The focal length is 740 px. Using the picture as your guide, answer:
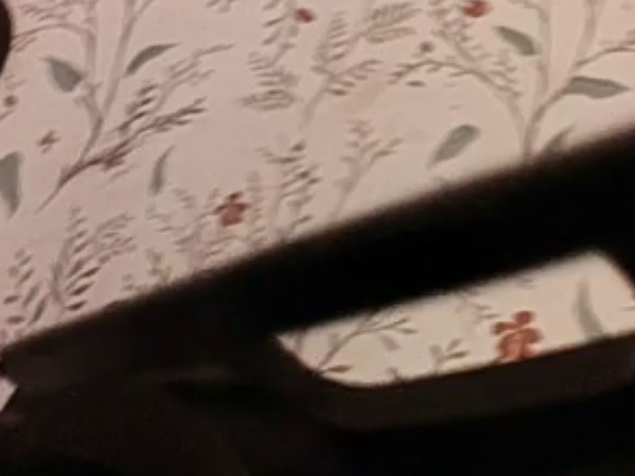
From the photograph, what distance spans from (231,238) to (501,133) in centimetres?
11.7

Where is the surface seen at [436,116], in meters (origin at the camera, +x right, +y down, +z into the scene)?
(0.049, -0.051, 0.302)

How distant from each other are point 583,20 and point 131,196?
21.5cm

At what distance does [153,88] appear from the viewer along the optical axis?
334mm

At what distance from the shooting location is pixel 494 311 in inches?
10.46

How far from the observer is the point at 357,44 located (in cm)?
32.4

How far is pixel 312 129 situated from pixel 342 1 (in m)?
0.071

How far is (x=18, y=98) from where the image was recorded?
1.136ft

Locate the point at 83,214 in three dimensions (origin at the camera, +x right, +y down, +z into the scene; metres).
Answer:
(-0.102, -0.009, 0.312)

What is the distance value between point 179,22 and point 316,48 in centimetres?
7.3

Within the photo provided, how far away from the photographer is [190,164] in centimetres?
31.3

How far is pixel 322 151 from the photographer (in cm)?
30.5

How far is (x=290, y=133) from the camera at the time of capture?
0.311 metres

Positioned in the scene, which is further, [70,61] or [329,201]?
[70,61]

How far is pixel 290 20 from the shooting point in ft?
1.103

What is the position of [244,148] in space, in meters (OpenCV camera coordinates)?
(-0.031, -0.037, 0.312)

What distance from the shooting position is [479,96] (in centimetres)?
30.3

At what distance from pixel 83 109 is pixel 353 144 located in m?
0.131

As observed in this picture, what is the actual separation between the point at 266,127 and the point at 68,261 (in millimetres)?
102
